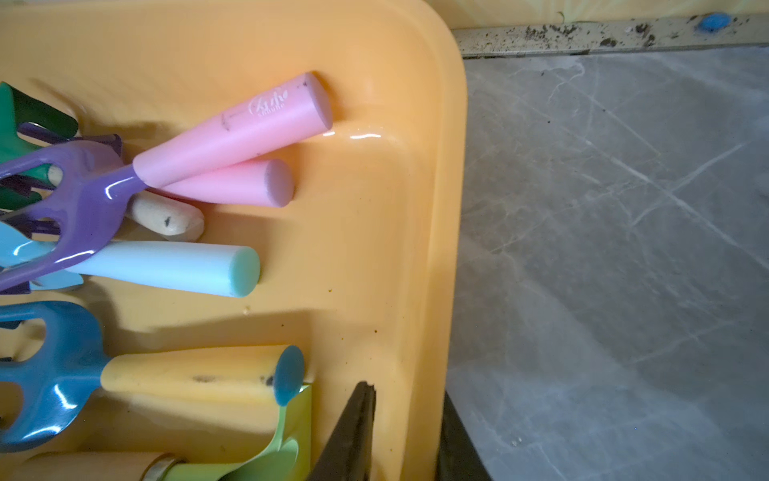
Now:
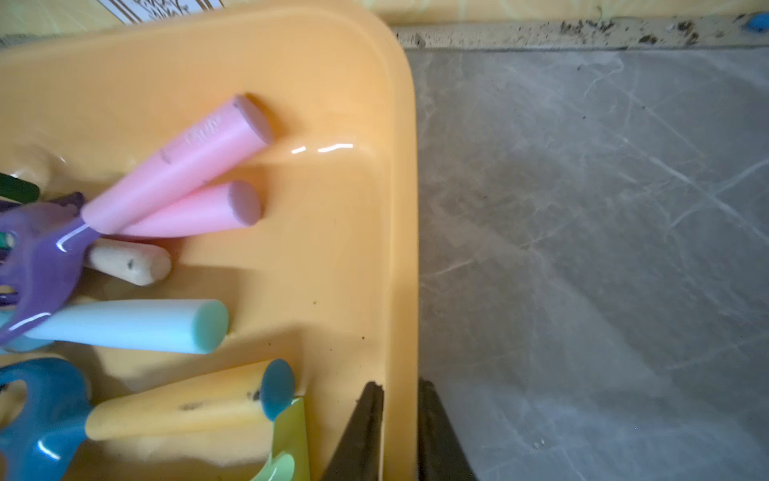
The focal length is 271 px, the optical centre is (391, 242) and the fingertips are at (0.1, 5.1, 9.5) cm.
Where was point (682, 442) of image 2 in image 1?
[648, 430]
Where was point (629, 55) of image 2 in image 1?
[589, 59]
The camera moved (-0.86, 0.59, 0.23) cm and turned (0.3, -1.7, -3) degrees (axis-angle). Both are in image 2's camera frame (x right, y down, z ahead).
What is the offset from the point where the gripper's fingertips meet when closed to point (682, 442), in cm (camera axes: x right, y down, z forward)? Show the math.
Match in image 1: (648, 430)
Lens distortion: small
Corrected for the turn = (648, 430) rotated by (-0.3, 1.7, 3) degrees = (654, 451)
Parallax in x = 654 − 682 = -28 px
Pixels from centre = 654 − 391 = 263 px
Depth = (focal length × move right − pixels from centre × move ahead) ÷ parallax = (271 × (-0.86) − 263 × 0.23) ÷ (-28) = (-233.06 − 60.49) ÷ (-28) = -293.55 ÷ (-28) = 10.5 cm
Right of the camera ≈ 11.3 cm
Down from the camera ≈ 7.3 cm
Offset = (right, down, depth) − fingertips = (11.3, 7.3, 10.5) − (0.1, 5.1, 9.5) = (11.2, 2.2, 1.0) cm
Is that point where the fingertips would close? no
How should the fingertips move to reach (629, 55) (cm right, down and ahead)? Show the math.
Match in image 1: (589, 59)
Lens distortion: small
Corrected for the turn = (589, 59) rotated by (-0.3, 1.7, 3) degrees = (610, 68)
Parallax in x = 610 − 629 = -19 px
Pixels from centre = 610 − 391 = 219 px
Depth = (focal length × move right − pixels from centre × move ahead) ÷ parallax = (271 × (-0.86) − 219 × 0.23) ÷ (-19) = (-233.06 − 50.37) ÷ (-19) = -283.43 ÷ (-19) = 14.9 cm
Right of the camera ≈ 13.1 cm
Down from the camera ≈ -9.6 cm
Offset = (right, down, depth) − fingertips = (13.1, -9.6, 14.9) − (0.1, 5.1, 9.5) = (13.0, -14.7, 5.4) cm
Is that point where the fingertips would close? no
